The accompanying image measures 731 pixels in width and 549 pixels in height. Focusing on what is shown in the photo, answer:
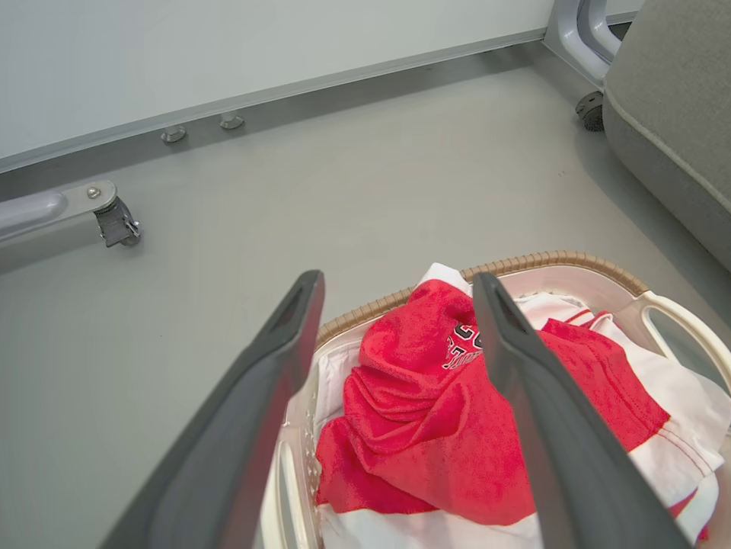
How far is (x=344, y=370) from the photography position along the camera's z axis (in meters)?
0.281

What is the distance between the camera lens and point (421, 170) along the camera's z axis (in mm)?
543

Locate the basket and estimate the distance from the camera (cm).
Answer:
(562,260), 28.6 cm

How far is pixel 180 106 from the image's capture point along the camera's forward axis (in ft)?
1.672

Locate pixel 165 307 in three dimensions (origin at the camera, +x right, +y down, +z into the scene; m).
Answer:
(-0.237, 0.039, 0.454)

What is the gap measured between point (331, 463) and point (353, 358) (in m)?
0.073

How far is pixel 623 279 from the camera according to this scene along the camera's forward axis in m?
0.271

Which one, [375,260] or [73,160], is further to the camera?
[73,160]

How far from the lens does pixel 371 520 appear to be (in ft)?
0.751

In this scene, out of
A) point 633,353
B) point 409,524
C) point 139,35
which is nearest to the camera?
point 409,524

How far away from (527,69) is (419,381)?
674 millimetres

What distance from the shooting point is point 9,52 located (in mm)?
395

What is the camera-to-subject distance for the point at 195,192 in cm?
54.2

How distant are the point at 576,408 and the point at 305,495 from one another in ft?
0.746

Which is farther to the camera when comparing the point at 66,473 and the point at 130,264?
the point at 130,264

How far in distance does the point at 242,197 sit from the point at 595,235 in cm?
48.7

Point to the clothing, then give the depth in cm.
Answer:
(433, 427), 23.2 cm

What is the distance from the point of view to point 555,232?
18.68 inches

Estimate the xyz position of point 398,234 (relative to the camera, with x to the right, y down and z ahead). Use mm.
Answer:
(45, -54, 488)
